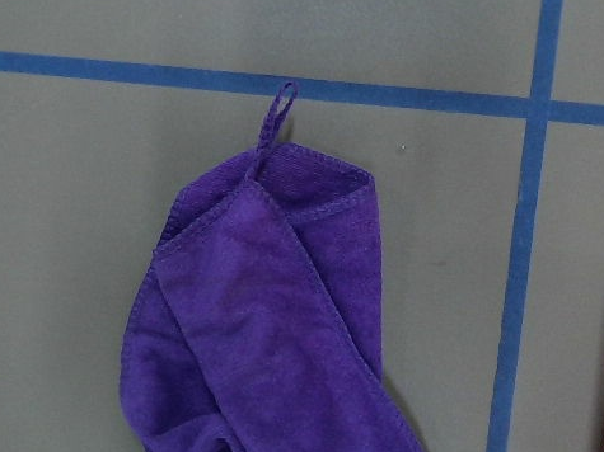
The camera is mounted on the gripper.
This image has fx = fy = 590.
> Tell me the distance from the viewpoint to point (143, 372). Report lengths in millimetres.
Around 280 millimeters.
> i need the depth for point (327, 244)
Report lengths in millimetres.
It's roughly 277 millimeters from the lens.
> Can you tell how far point (12, 102) is from the camera in millimetres?
Point (12, 102) sits about 287 millimeters away.
> Looking at this photo, what's the depth of point (27, 103) in millimetres?
Depth: 287 millimeters.
> What distance separates point (37, 373) from the camera in millimetres?
Its depth is about 292 millimeters.
> Length of the straight line joining point (12, 102) and point (98, 429) in millimetres?
~171 millimeters
